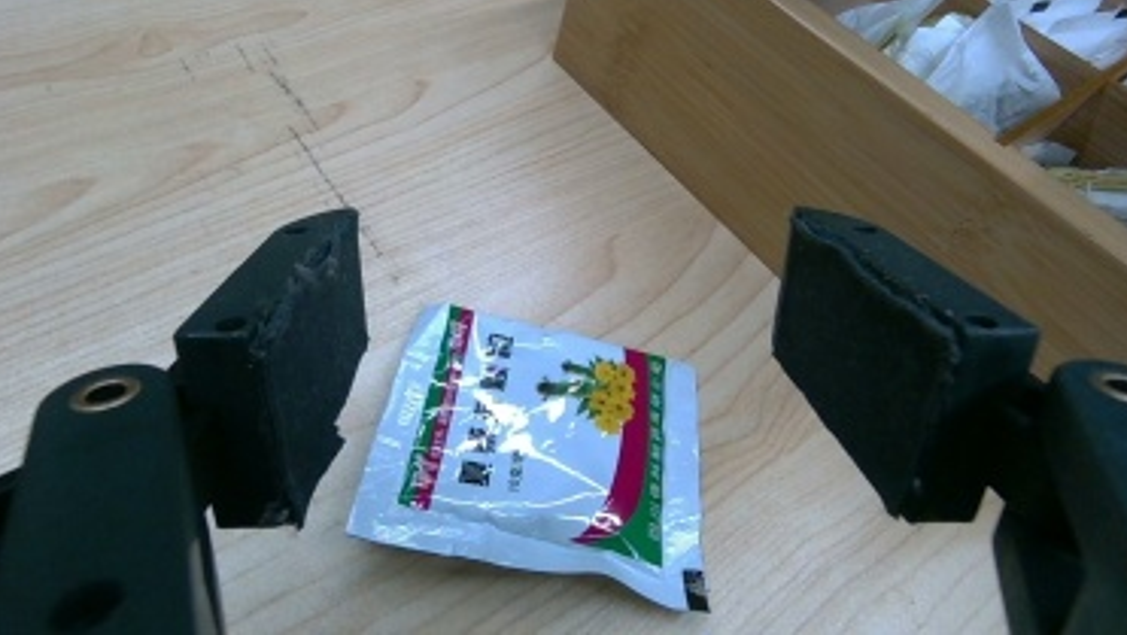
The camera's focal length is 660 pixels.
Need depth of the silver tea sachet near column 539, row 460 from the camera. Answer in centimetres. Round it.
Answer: 16 centimetres.
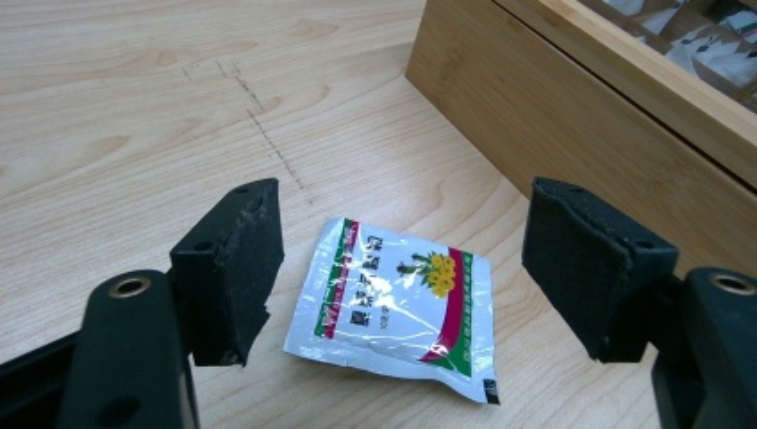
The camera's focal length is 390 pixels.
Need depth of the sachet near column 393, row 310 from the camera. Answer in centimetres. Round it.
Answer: 16 centimetres.
